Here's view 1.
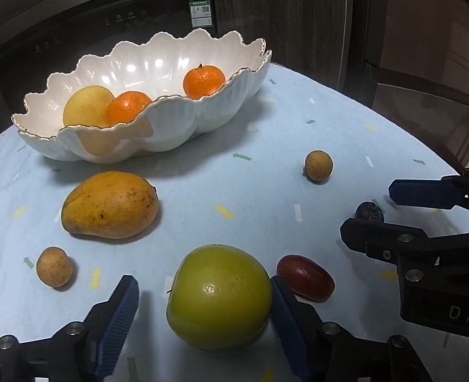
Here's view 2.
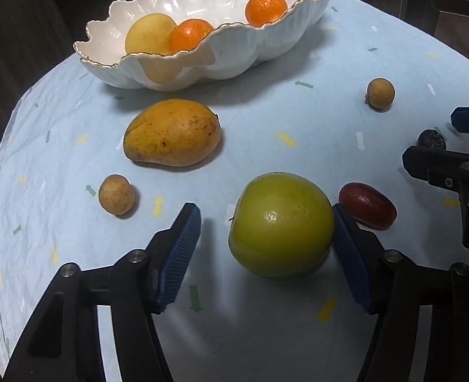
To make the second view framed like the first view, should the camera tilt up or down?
Up
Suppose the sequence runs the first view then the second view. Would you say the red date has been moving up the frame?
Yes
